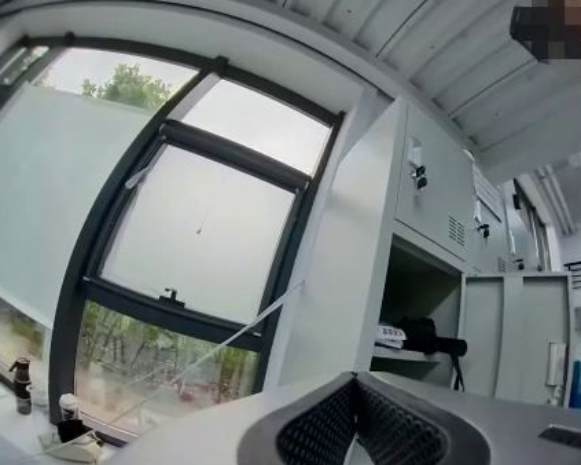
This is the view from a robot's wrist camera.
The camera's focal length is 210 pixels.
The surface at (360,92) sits 1.20 meters from the camera.
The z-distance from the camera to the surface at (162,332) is 0.81 meters.
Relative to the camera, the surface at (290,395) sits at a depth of 0.08 meters.
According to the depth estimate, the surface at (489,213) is 0.49 meters from the camera.
